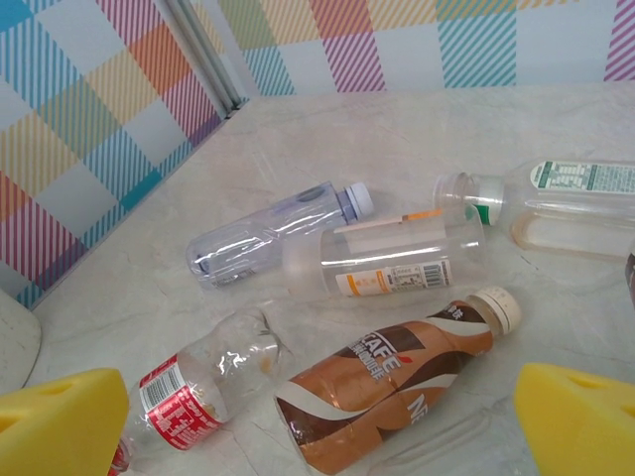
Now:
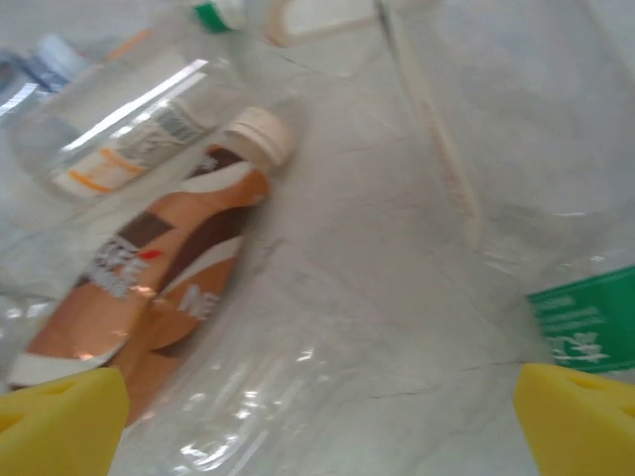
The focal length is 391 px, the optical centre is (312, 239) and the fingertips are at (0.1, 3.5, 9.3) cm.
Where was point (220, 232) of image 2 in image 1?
[447, 365]
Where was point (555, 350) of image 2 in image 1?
out of view
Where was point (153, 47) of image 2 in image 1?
[444, 222]
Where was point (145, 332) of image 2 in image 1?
[380, 412]
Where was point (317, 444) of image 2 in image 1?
out of view
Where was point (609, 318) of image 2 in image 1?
out of view
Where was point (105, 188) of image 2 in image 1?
[358, 293]
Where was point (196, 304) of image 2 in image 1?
[416, 410]
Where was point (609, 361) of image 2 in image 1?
out of view
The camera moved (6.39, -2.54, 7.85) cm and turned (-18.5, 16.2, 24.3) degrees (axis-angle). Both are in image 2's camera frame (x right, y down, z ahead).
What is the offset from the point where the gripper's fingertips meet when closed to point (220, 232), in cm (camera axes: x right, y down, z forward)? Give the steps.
In image 1: (447, 365)
Lens distortion: small
With the camera's turn undone = (447, 365) rotated by (18.5, -16.2, -24.3) degrees = (342, 196)
Shift in x = 342 - 220 = 122 px
Pixels from centre = 342 - 312 = 30 px
Depth = (focal length * move right - pixels from centre * move ahead) / shift = (391 * 6.39 - 30 * 7.85) / 122 = (2498.49 - 235.5) / 122 = 2262.99 / 122 = 18.5 cm
Right of the camera = (x - centre x) * depth / focal length = (220 - 312) * 18.5 / 391 = -4.4 cm
Down from the camera = (y - centre y) * depth / focal length = (232 - 239) * 18.5 / 391 = -0.3 cm
From the fingertips = (right, down, depth) - fingertips = (-4.4, -0.3, 18.5) - (0.1, 3.5, 9.3) = (-4.5, -3.8, 9.2) cm
Between the fingers? no
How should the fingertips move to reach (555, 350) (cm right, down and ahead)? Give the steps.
In image 1: out of view, so can't triangulate
Estimated depth: about 12.2 cm
Right of the camera = (x - centre x) * depth / focal length = (555 - 312) * 12.2 / 391 = 7.6 cm
Down from the camera = (y - centre y) * depth / focal length = (350 - 239) * 12.2 / 391 = 3.5 cm
From the fingertips = (right, down, depth) - fingertips = (7.6, 3.5, 12.2) - (0.1, 3.5, 9.3) = (7.5, 0.0, 2.9) cm
Between the fingers? no
